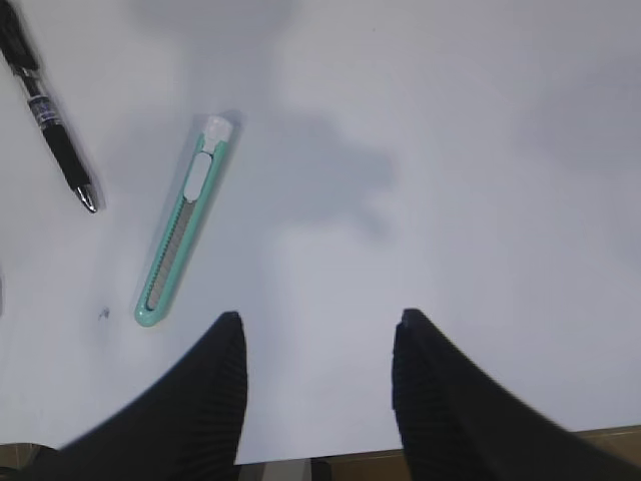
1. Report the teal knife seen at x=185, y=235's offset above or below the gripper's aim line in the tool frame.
52 mm down.
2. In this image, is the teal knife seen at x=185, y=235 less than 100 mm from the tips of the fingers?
No.
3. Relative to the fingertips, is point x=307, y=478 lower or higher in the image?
Lower.
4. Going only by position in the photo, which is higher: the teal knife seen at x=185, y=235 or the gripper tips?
The teal knife seen at x=185, y=235.
